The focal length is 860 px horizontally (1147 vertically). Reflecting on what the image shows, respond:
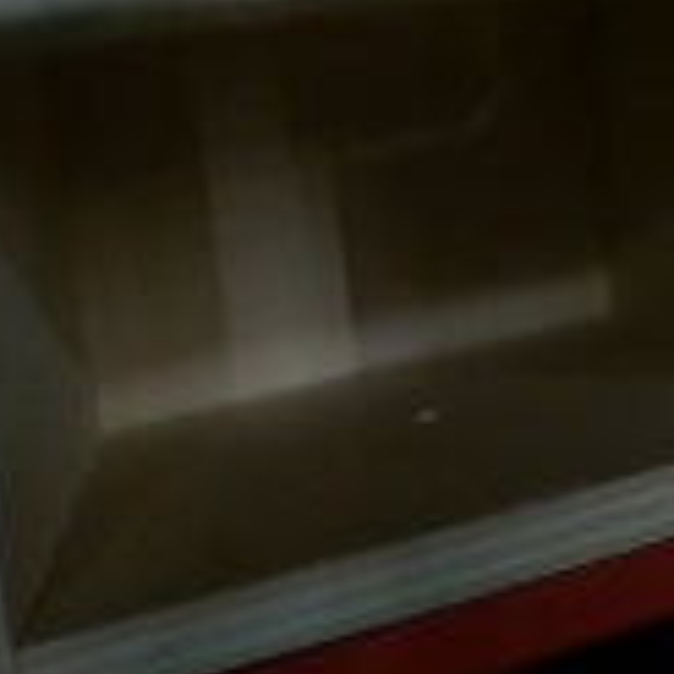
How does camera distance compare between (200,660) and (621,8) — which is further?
(621,8)

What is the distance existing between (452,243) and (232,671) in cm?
9.2

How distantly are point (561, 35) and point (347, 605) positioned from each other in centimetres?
10.6

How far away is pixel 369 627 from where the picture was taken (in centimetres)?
8.1

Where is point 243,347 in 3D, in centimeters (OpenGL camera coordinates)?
(-1.6, -0.2, -15.3)

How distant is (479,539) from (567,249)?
0.09 m

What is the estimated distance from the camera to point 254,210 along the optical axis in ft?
0.50

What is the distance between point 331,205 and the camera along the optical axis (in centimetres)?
15.4

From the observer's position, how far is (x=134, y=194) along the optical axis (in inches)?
5.80

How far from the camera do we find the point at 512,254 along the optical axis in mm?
160

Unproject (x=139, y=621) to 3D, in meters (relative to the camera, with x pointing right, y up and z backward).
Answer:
(-0.018, -0.020, -0.078)

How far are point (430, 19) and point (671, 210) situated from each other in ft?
0.16

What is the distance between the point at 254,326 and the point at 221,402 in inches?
0.46

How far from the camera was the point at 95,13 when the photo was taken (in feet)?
0.22

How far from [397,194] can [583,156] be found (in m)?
0.04

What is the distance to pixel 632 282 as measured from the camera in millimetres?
153

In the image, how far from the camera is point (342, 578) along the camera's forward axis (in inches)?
3.18

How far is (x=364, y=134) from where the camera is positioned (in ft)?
0.51

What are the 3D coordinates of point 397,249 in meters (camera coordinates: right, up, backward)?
(0.011, 0.012, -0.157)
